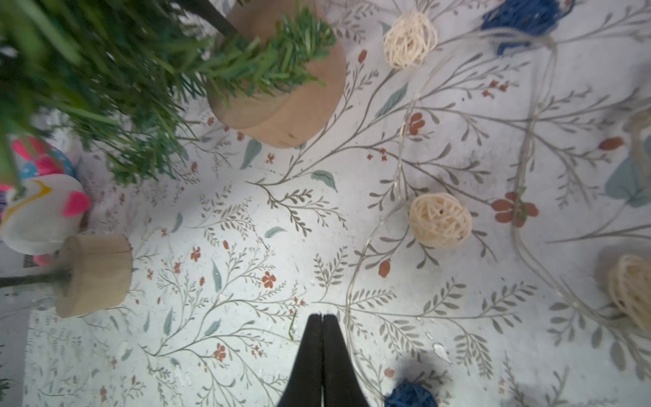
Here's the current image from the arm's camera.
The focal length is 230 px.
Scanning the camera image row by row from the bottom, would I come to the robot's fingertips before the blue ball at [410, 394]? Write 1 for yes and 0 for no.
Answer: 0.
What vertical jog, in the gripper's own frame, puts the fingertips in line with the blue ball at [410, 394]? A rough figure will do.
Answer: Down by 7 cm.
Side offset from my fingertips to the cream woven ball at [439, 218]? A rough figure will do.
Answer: Right by 6 cm.
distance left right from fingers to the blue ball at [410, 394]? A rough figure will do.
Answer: Right by 5 cm.
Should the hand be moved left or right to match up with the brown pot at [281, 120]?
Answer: Left.
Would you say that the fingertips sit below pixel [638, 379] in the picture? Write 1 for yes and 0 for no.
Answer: 0.
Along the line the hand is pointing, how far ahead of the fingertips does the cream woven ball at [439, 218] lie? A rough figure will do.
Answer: 4 cm.
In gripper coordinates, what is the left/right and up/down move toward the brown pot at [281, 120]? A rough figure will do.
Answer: Left by 3 cm and up by 6 cm.
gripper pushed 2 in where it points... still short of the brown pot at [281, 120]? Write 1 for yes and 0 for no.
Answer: 1
